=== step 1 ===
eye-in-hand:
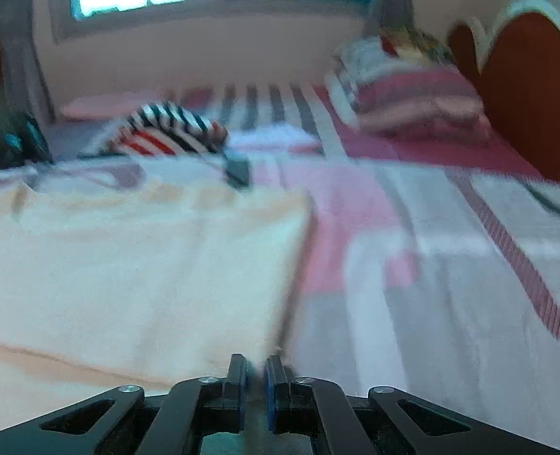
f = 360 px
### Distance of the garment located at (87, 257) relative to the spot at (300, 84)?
Around 168.8 centimeters, point to point.

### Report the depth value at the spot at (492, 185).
The camera is 34.9 centimeters from the spot at (492, 185).

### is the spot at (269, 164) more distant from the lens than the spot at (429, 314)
yes

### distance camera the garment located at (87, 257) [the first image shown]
About 22.6 centimeters from the camera.

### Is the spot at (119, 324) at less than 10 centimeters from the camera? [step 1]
no

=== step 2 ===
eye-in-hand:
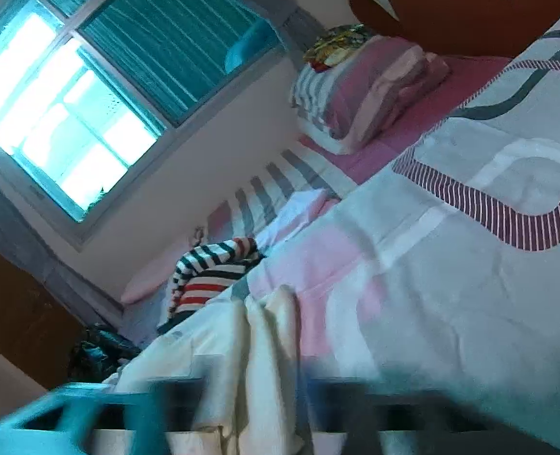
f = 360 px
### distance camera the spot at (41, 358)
Somewhere near 201.5 centimeters.

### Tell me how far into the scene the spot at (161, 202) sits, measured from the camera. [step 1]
That's 28.4 centimeters.

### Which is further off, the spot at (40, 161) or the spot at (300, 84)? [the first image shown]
The spot at (300, 84) is deeper.

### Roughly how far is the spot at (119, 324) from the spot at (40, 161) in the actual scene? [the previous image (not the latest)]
I get 81.9 centimeters.

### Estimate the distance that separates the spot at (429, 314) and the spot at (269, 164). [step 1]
About 21.0 centimeters, straight-line.

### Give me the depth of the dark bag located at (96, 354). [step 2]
That's 88.2 centimeters.

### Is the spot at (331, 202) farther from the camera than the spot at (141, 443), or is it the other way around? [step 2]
The spot at (331, 202) is farther.

